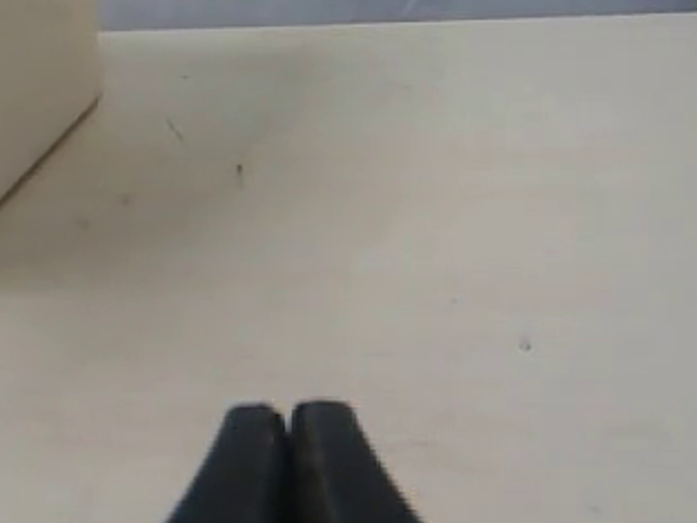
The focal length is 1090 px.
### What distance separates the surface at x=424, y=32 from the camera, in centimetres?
I'd estimate 67.5 centimetres.

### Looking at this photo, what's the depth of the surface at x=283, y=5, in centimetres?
Looks like 80.8 centimetres.

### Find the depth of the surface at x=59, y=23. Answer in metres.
Looks like 0.538 metres.

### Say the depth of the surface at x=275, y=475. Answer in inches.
Maybe 3.9 inches.

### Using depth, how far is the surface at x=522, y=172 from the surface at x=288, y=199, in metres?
Estimated: 0.113 metres.

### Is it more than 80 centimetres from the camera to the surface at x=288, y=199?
Nope.

